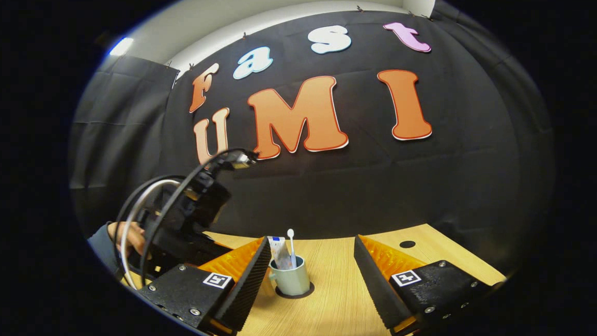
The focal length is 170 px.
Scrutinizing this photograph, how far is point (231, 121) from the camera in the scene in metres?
0.660

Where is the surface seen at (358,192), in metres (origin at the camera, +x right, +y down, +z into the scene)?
(0.194, 0.089, 0.508)

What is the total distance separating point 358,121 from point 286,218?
466 millimetres

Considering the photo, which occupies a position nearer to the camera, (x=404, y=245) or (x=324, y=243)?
(x=404, y=245)

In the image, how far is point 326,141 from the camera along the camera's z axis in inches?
20.60

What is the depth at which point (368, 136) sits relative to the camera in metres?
0.478

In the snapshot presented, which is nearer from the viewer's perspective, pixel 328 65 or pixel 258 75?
pixel 328 65

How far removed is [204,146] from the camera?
2.445ft

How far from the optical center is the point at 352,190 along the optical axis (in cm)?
51.4

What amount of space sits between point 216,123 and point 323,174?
22.30 inches

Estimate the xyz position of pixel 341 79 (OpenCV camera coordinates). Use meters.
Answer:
(0.144, -0.355, 0.493)

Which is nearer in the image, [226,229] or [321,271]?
[321,271]

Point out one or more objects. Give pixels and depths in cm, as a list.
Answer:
- coaster (308, 292): 26.0 cm

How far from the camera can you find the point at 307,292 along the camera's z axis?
25.9cm

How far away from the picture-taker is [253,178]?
2.089 feet

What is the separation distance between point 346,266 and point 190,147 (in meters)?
0.948

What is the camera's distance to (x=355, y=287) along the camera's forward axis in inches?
9.76

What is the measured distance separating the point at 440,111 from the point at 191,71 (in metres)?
1.515
